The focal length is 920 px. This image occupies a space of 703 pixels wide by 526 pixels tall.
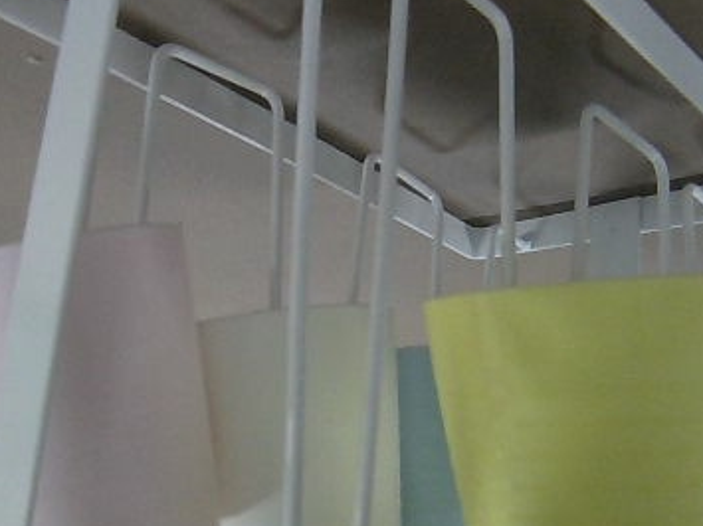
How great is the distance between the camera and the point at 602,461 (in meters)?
0.18

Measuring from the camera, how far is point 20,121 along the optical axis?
343 mm

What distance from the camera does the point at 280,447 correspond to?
0.24 metres

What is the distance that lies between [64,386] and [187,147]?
0.17m

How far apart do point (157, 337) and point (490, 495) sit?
82mm

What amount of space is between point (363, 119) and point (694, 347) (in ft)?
0.53

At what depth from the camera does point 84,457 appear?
0.19m

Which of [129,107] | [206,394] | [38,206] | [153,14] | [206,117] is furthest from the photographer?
[129,107]

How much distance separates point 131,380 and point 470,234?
223 mm

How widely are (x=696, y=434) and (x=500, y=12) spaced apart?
0.11m

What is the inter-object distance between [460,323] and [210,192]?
8.45 inches

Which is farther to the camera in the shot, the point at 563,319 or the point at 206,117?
the point at 206,117

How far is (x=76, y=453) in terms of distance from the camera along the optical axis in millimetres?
192

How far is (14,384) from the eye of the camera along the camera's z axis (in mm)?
166

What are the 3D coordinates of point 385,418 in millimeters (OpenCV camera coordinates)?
(10, 45, 263)

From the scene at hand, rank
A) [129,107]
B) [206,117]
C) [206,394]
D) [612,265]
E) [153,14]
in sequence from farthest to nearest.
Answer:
[612,265] > [129,107] > [206,117] > [153,14] > [206,394]

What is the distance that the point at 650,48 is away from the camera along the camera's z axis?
0.24 m

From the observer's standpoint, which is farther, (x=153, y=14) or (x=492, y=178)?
(x=492, y=178)

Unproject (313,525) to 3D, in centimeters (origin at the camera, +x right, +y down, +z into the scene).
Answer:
(-1.0, 6.9, 23.8)

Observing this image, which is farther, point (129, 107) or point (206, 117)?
point (129, 107)

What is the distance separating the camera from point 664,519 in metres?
0.18

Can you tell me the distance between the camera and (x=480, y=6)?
0.23 meters

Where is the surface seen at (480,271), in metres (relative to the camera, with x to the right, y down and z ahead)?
(0.063, 0.005, 0.454)
